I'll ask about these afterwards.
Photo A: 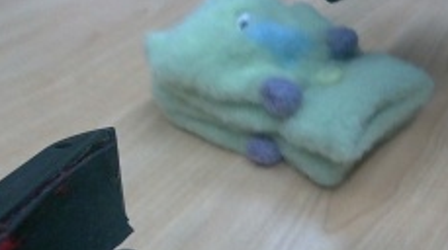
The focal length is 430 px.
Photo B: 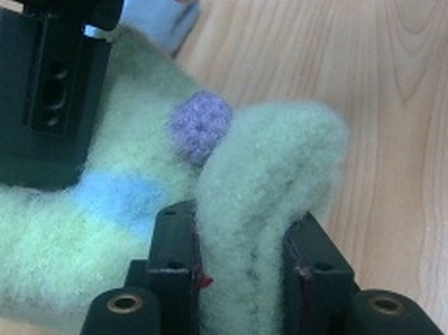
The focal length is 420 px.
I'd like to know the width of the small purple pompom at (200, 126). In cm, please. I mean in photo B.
1.2 centimetres.
